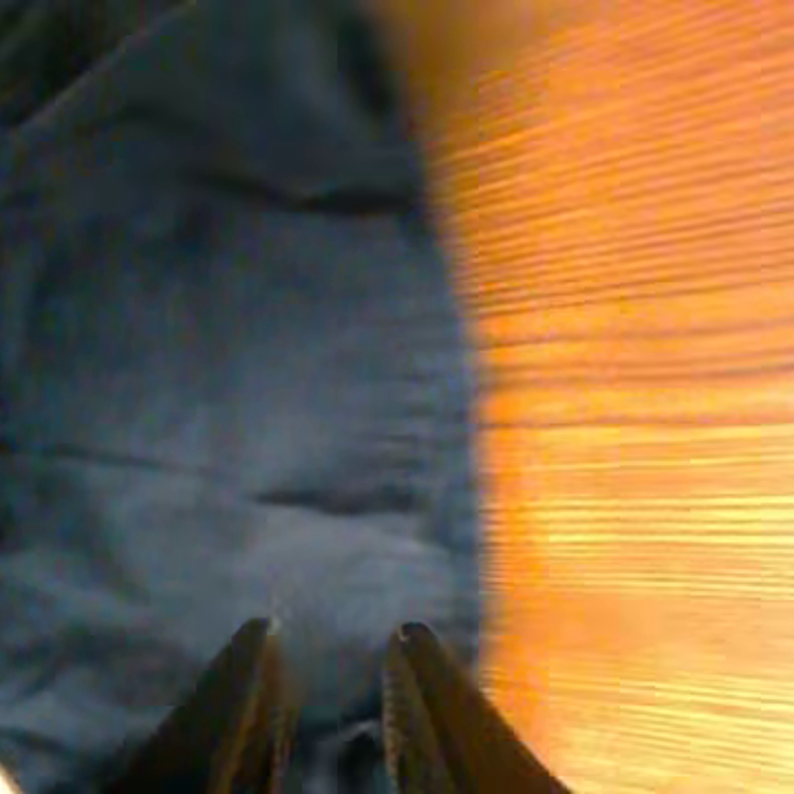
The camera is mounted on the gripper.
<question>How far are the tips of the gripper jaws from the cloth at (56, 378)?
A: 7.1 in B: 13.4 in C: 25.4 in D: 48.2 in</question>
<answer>A</answer>
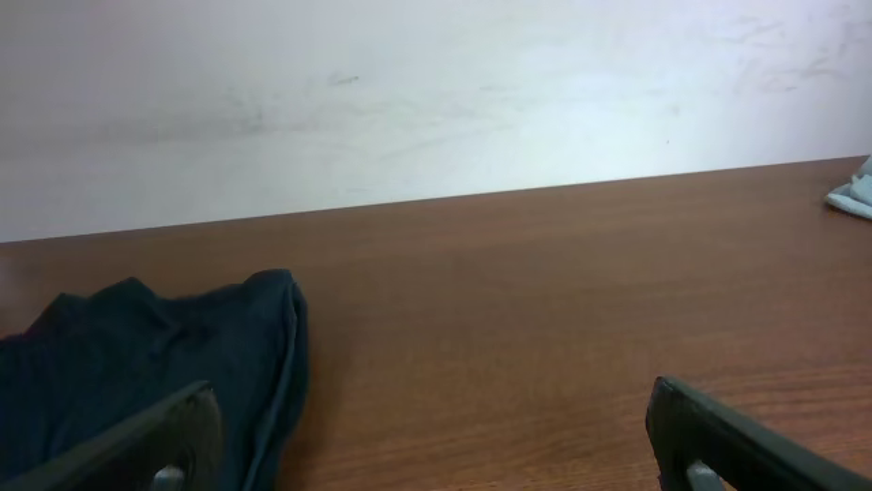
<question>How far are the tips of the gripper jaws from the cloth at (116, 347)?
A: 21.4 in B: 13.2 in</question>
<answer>B</answer>
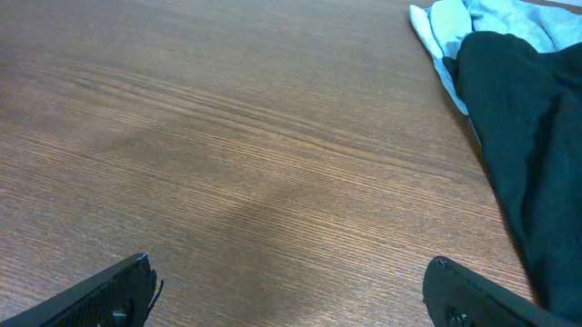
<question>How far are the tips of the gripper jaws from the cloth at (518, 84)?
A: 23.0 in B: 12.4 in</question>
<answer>B</answer>
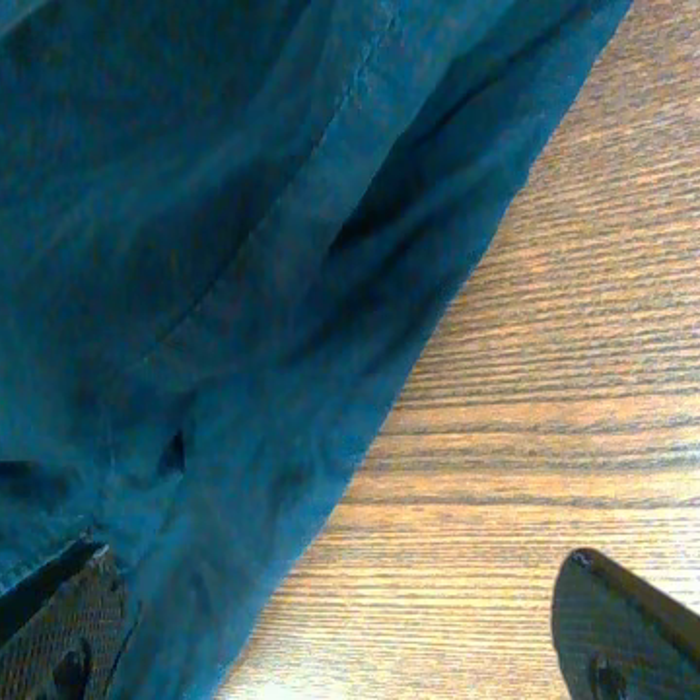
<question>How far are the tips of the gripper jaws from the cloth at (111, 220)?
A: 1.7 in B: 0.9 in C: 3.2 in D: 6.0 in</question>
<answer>D</answer>
